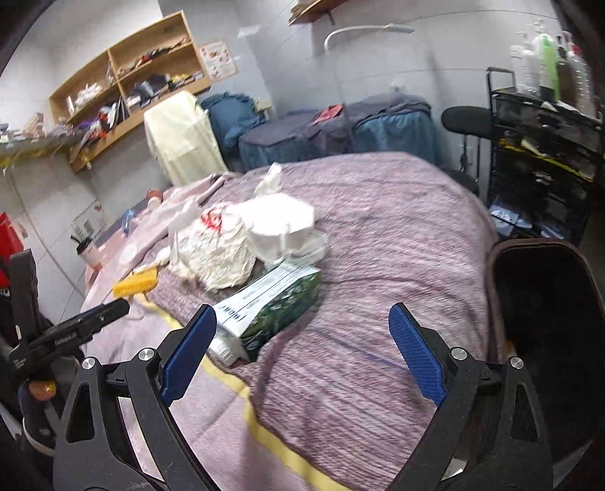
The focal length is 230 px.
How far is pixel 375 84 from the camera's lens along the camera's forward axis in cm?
117.8

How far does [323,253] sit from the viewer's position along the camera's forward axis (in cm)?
28.1

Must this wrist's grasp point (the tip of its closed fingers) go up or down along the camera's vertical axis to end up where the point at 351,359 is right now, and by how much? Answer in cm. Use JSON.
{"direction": "down", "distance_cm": 4.5}

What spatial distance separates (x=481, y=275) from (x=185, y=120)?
177.6 cm

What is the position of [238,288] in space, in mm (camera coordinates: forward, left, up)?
(299, 88, -59)

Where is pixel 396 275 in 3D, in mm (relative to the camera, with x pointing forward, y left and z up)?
(192, -81, -27)

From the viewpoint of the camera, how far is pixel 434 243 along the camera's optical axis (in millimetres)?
203

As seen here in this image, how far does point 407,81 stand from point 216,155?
1.334 metres

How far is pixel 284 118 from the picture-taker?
2012mm

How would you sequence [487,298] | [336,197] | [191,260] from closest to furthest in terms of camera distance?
[487,298] → [191,260] → [336,197]

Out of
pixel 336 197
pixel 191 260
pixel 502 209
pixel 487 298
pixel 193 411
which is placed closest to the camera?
pixel 193 411

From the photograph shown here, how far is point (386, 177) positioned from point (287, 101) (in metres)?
2.483

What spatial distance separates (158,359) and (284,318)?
0.478ft

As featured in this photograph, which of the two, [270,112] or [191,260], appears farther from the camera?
[270,112]

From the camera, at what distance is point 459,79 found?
2.262 ft

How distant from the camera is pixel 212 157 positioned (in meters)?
1.477

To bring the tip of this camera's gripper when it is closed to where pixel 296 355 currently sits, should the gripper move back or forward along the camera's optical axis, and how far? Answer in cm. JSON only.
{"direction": "forward", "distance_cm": 3.5}

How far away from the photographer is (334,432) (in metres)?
0.106

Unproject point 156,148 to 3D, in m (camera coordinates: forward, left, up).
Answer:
(1.285, 1.025, 0.667)

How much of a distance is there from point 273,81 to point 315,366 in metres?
2.941

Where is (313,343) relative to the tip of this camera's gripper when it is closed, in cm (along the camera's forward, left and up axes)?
(4.1, -0.6, -4.1)

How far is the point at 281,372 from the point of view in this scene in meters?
0.154

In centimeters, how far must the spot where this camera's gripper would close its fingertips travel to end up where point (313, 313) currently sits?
9.3

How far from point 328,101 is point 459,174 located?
138.6 cm

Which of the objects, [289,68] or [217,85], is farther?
[217,85]

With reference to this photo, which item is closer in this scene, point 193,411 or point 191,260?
point 193,411

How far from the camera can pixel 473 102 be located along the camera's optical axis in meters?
0.710
